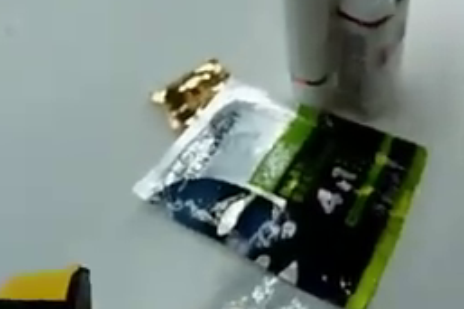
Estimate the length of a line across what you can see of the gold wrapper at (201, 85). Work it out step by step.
Actual span ~ 6.0 cm
Edge pixels: (167, 111), (225, 68)
Span in the image = sqrt((225 - 167)**2 + (111 - 68)**2) = 72 px
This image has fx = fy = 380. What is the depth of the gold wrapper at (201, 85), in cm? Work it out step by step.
Distance from the camera = focal length * actual span / span in the image = 380 * 6.0 / 72 = 31.7 cm
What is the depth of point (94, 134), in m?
0.28
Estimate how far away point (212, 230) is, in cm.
21.5
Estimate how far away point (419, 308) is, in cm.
17.4
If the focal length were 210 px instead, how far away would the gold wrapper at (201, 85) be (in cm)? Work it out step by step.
Distance from the camera = focal length * actual span / span in the image = 210 * 6.0 / 72 = 17.5 cm
